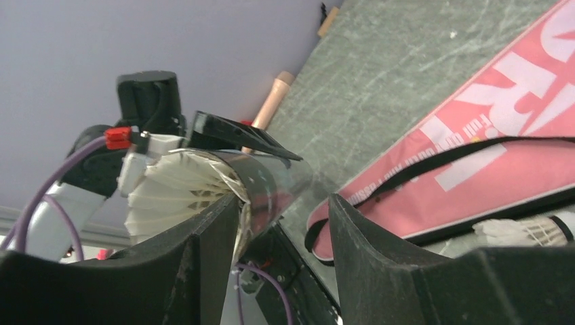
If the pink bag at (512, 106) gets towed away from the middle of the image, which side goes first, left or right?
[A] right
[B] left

[A] right

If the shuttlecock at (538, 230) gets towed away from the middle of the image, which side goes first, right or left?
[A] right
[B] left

[A] right

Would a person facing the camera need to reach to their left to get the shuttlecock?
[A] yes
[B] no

[A] yes

